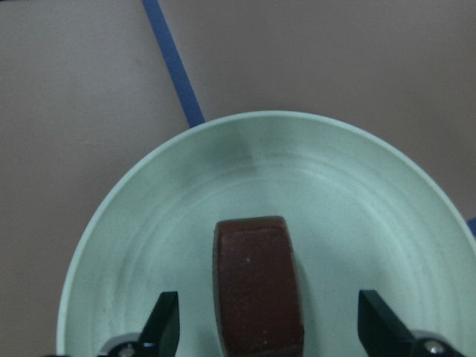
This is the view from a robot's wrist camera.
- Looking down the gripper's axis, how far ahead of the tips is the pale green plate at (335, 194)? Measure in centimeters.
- Along the tool axis, the pale green plate at (335, 194) sits beyond the tool tip by 3.6 cm.
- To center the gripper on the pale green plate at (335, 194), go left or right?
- With the gripper as reference, the pale green plate at (335, 194) sits to the right.
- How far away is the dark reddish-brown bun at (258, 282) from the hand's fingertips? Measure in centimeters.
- Measured at the fingertips, my distance to the dark reddish-brown bun at (258, 282) is 2.9 cm.
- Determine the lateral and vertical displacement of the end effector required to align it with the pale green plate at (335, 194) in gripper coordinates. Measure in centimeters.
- Aligning the claw with the pale green plate at (335, 194) in gripper coordinates takes 4.0 cm right and 4.6 cm up.
